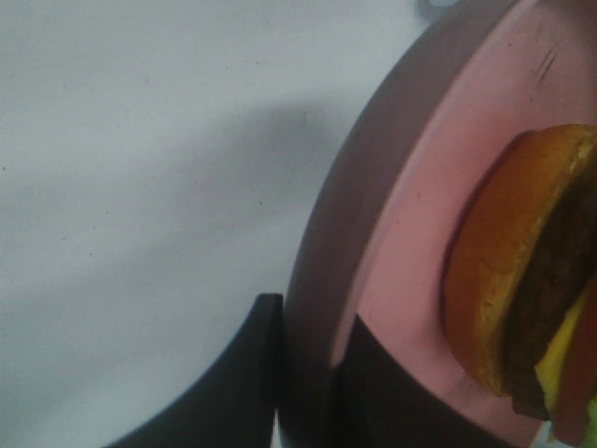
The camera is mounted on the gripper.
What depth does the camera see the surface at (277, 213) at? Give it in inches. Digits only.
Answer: 13.3
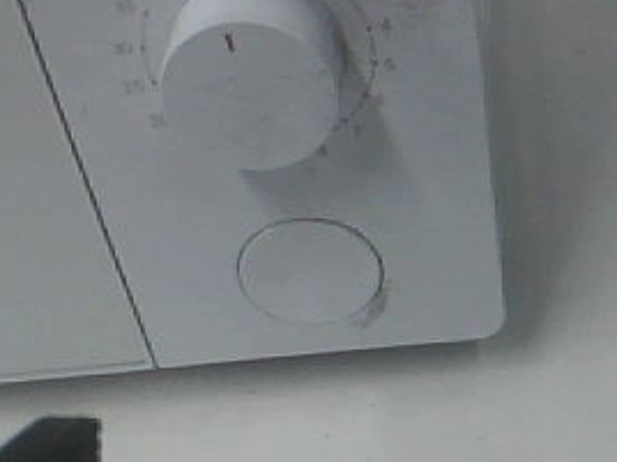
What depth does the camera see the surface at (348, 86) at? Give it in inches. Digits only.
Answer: 9.8
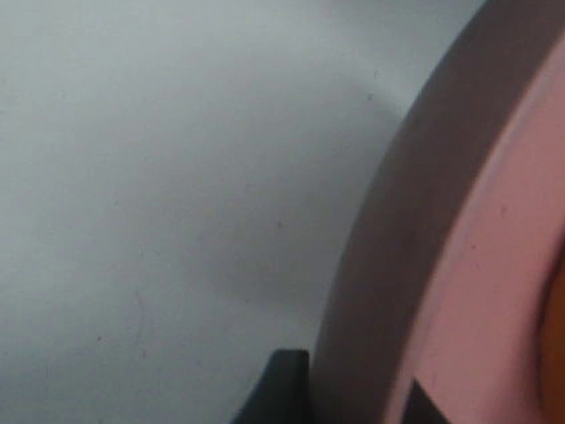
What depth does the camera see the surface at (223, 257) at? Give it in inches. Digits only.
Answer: 10.6
